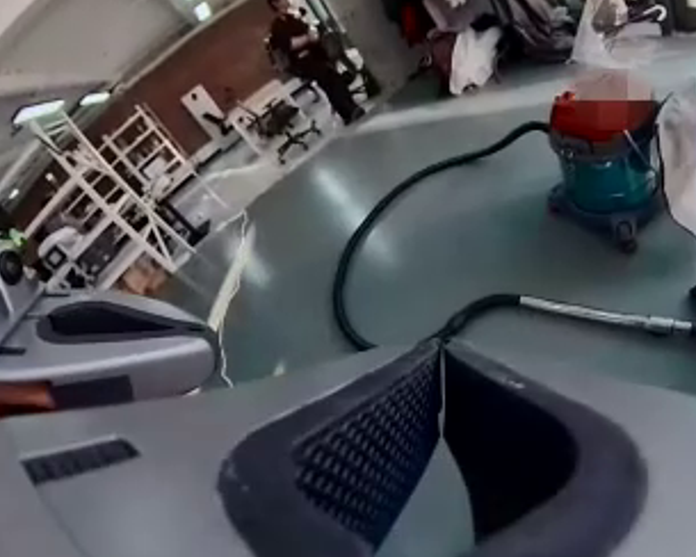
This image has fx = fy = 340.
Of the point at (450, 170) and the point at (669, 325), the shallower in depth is the point at (669, 325).
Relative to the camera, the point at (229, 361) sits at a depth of 6 ft.
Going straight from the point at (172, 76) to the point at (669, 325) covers 27 ft.
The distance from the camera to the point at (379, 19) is 9 ft.
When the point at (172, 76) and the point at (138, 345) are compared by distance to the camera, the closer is the point at (138, 345).
